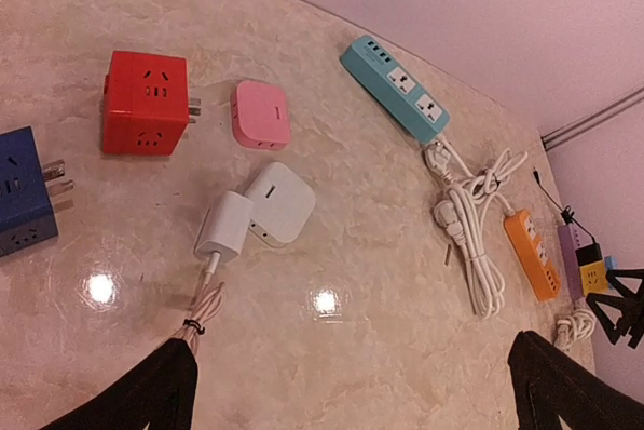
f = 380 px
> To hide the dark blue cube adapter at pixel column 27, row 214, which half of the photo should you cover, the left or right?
left
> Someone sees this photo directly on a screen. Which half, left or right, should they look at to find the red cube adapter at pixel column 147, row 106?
left
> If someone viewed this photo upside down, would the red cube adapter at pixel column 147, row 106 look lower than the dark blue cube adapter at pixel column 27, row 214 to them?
yes
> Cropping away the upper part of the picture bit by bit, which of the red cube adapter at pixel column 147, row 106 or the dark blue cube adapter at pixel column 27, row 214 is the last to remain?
the dark blue cube adapter
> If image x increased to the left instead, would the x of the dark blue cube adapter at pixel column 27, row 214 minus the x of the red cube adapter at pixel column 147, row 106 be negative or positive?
positive
